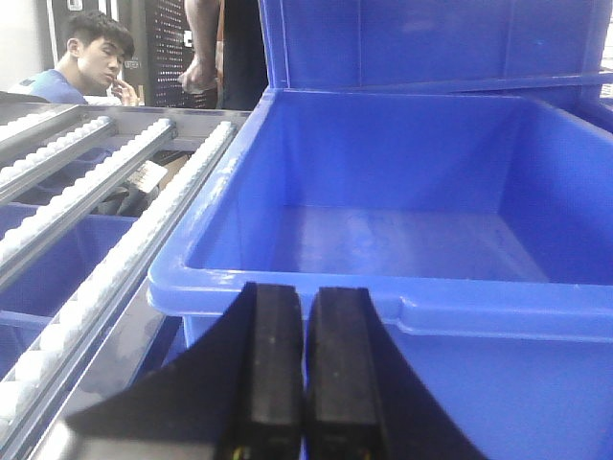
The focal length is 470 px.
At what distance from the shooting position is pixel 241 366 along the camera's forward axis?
0.08 metres

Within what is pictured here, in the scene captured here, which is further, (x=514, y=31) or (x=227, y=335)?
(x=514, y=31)

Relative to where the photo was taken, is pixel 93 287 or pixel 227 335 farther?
pixel 93 287

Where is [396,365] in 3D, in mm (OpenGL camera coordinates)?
(19, -29, -88)

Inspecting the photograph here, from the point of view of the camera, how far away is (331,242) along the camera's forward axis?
23.32 inches

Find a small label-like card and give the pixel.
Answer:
(146, 176)

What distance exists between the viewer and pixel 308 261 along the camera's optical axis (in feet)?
1.81

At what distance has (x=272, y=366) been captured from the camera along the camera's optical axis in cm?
8.7

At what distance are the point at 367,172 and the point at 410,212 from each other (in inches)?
3.31

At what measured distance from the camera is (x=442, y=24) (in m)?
0.61

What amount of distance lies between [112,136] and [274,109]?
693mm

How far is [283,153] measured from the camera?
658 millimetres

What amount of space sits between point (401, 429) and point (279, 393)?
0.02 m

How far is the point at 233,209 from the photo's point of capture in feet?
1.10

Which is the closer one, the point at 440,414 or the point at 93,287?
the point at 440,414

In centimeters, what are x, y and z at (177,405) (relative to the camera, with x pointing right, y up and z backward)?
(-1.7, -2.9, -6.9)

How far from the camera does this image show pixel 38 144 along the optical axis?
106.3 cm

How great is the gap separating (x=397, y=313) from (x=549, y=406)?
4.16 inches
